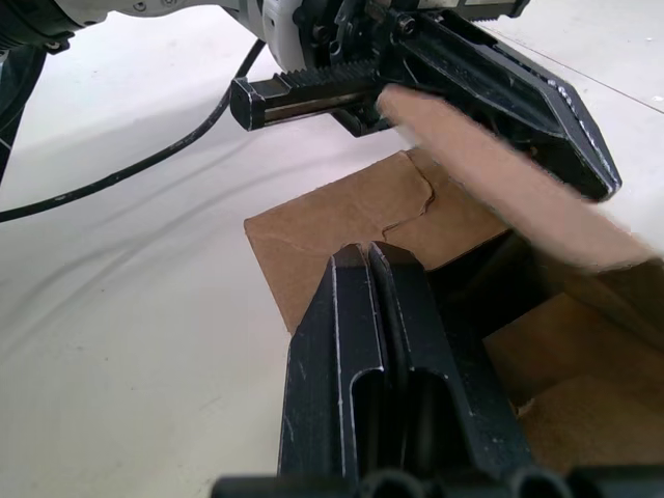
Could you figure out which of point <129, 284> and point <355, 194> is farther away?
Answer: point <129, 284>
How much distance separates the camera from point <486, 144>? [inches]
Answer: 3.6
Is it point <387, 324> or point <126, 388> that's closer to the camera?
Answer: point <387, 324>
I'd like to know the distance between point <335, 279> and point <126, 388>. [inches]
Answer: 4.2
Give the depth of point <335, 279> relative to the camera. [inches]
Answer: 3.2
How much distance separates the camera from point <137, 400>? [inches]
Answer: 5.6
